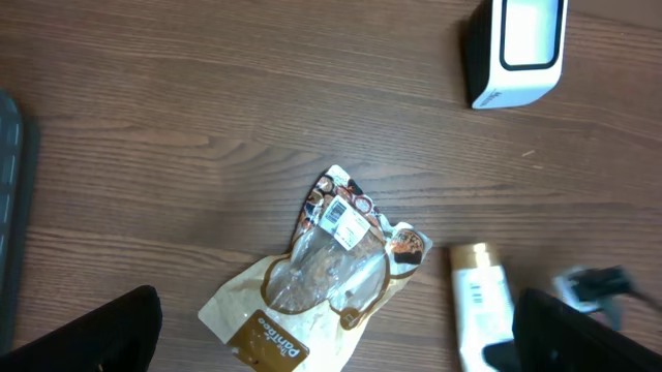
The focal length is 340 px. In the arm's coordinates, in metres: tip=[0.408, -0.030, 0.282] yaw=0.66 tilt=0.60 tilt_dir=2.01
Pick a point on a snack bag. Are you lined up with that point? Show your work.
Snack bag: pixel (291, 310)
Where the gripper would land if it went straight down: (295, 251)
Error right in the image ≈ -0.002 m
Error up in the image ≈ -0.060 m
Image right, in the arm's axes = (cos(yaw), sin(yaw)) = (cos(0.66), sin(0.66)) = (0.790, 0.613)
Image up, in the arm's axes = (-sin(yaw), cos(yaw)) = (-0.613, 0.790)
Move = error right · image right + error up · image up = -0.002 · (0.790, 0.613) + (-0.060) · (-0.613, 0.790) = (0.035, -0.049) m
New position = tip + move = (0.408, -0.030) + (0.035, -0.049) = (0.443, -0.079) m
Distance to move = √(0.035² + (-0.049)²) = 0.060 m
Lined up (within 0.02 m)? 0.060 ≥ 0.02, so no
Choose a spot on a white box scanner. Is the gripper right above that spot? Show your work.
White box scanner: pixel (515, 29)
Where the gripper would land if it went straight down: (295, 251)
Error right in the image ≈ 0.229 m
Error up in the image ≈ 0.238 m
Image right, in the arm's axes = (cos(yaw), sin(yaw)) = (cos(0.66), sin(0.66)) = (0.790, 0.613)
Image up, in the arm's axes = (-sin(yaw), cos(yaw)) = (-0.613, 0.790)
Move = error right · image right + error up · image up = 0.229 · (0.790, 0.613) + 0.238 · (-0.613, 0.790) = (0.035, 0.328) m
New position = tip + move = (0.408, -0.030) + (0.035, 0.328) = (0.443, 0.298) m
Distance to move = √(0.035² + 0.328²) = 0.330 m
Lined up (within 0.02 m)? 0.330 ≥ 0.02, so no
